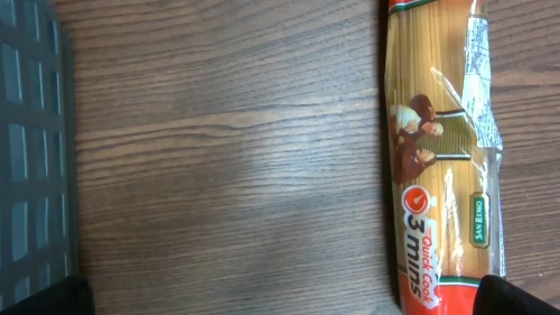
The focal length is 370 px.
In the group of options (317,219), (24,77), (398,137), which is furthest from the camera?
(317,219)

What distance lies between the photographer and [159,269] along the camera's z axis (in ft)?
0.86

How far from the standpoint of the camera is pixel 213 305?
264 millimetres

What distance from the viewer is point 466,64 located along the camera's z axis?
218 mm

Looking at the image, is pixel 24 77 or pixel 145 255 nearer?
pixel 24 77

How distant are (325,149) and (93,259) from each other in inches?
7.36

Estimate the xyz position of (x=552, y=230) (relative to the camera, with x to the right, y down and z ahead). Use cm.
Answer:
(21.4, 5.7, 28.2)

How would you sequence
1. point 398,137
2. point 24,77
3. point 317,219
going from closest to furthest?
point 24,77 → point 398,137 → point 317,219

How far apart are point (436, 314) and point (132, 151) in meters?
0.23

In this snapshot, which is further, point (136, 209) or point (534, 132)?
point (534, 132)

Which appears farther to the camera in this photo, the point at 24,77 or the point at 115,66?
the point at 115,66

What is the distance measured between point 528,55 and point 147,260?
1.076ft

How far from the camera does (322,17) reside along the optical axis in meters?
0.27

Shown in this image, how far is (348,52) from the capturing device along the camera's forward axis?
0.896ft

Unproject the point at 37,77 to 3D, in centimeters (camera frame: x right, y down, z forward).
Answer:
(-13.5, -4.4, 20.0)

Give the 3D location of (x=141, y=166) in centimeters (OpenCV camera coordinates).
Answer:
(-10.0, 0.7, 26.2)

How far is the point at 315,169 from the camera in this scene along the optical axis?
270mm

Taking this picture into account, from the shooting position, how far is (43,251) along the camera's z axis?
0.20 meters

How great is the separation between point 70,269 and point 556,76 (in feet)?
1.26

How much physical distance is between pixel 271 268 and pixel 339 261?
0.05 m

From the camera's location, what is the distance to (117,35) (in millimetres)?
262

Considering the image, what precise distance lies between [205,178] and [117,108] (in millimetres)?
81

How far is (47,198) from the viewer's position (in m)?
0.21
